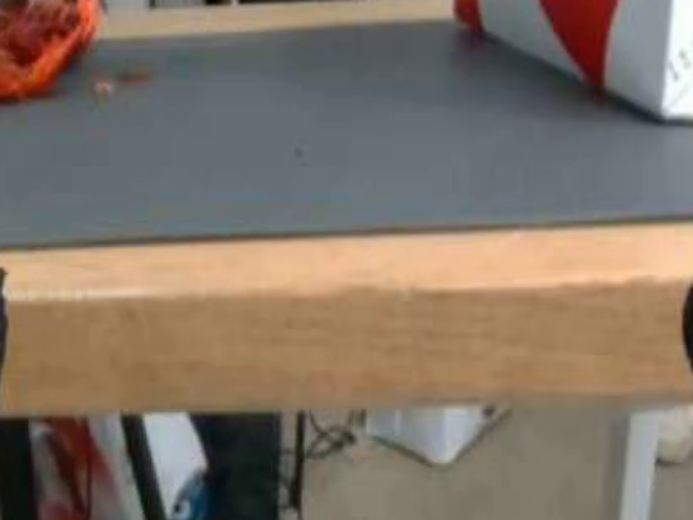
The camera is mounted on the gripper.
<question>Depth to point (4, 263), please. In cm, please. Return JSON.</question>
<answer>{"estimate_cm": 19.6}</answer>
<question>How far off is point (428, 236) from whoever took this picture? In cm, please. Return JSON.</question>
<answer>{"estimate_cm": 20.6}</answer>
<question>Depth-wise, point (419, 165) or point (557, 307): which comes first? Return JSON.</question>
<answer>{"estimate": "point (557, 307)"}</answer>
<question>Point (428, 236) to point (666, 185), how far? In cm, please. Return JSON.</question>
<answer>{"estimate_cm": 7.3}</answer>
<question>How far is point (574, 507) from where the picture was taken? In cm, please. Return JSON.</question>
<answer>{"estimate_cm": 159.1}</answer>
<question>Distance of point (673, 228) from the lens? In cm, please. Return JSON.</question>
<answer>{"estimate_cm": 20.7}</answer>
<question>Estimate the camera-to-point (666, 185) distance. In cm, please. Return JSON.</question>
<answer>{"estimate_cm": 23.2}</answer>
